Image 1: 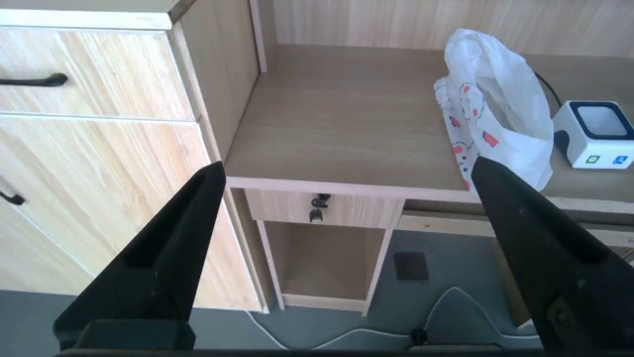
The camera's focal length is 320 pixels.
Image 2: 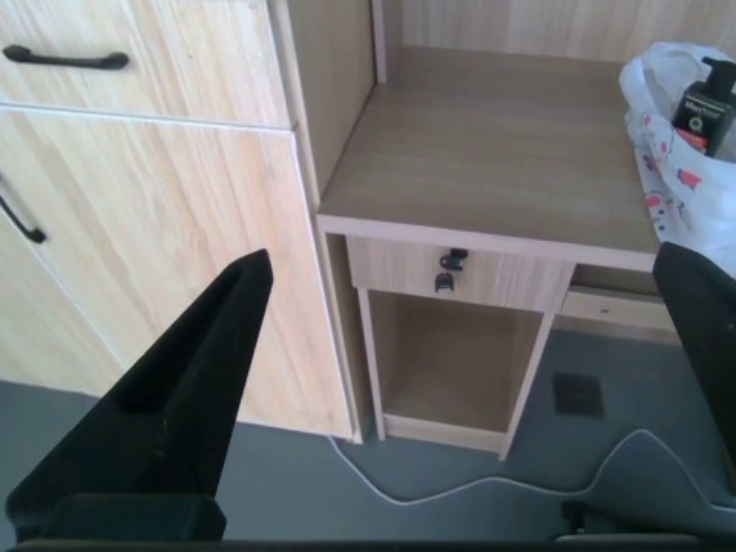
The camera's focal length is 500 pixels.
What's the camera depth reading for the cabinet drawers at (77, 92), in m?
0.507
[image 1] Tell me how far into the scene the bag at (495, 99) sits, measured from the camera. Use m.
0.561
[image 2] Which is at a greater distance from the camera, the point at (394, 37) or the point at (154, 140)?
point at (394, 37)
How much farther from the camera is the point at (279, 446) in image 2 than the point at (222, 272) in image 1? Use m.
0.290
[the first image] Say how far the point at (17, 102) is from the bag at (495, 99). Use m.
0.711
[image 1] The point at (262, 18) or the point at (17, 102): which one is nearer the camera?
point at (17, 102)
